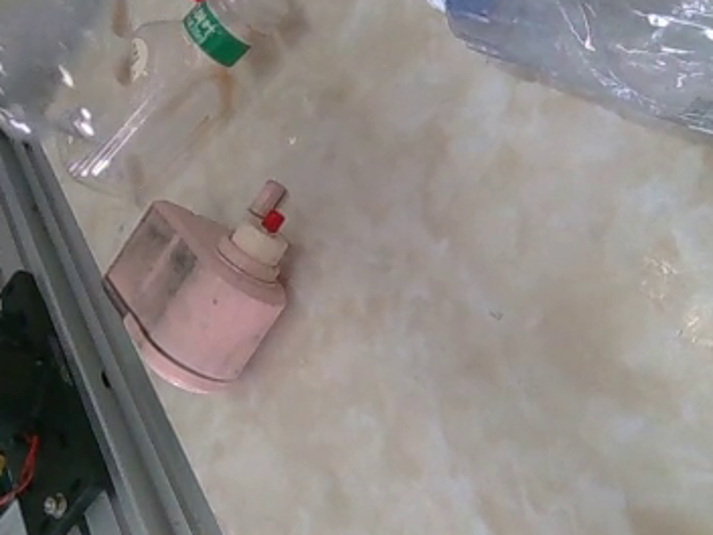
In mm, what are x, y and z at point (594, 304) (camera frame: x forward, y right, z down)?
(305, 91, 14)

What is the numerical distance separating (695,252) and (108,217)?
0.386 metres

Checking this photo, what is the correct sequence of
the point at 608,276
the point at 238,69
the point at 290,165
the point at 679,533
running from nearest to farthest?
1. the point at 679,533
2. the point at 608,276
3. the point at 290,165
4. the point at 238,69

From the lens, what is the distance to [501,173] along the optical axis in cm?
34.8

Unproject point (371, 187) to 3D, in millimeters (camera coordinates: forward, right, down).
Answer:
(394, 8, -40)

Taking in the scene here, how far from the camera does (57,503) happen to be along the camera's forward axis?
46.7 cm

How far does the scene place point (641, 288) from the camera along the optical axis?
295 mm

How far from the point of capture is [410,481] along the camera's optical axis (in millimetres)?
336

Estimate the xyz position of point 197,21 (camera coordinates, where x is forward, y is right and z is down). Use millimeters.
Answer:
(446, -90, -139)

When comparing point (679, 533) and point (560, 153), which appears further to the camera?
point (560, 153)

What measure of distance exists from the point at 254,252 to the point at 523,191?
130 mm

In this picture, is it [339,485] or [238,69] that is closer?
[339,485]

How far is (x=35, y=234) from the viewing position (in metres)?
0.601

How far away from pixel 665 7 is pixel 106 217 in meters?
0.390

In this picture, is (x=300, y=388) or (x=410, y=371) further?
(x=300, y=388)

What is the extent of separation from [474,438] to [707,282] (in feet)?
0.353

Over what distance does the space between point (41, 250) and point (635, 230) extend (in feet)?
1.446

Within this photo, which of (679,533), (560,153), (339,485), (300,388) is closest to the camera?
(679,533)

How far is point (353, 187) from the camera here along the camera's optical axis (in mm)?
402

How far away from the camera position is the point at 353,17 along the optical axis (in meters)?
0.437

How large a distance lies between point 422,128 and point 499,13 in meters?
0.081

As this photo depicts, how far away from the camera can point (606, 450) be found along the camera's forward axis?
0.288 m

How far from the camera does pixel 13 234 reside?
0.622 m
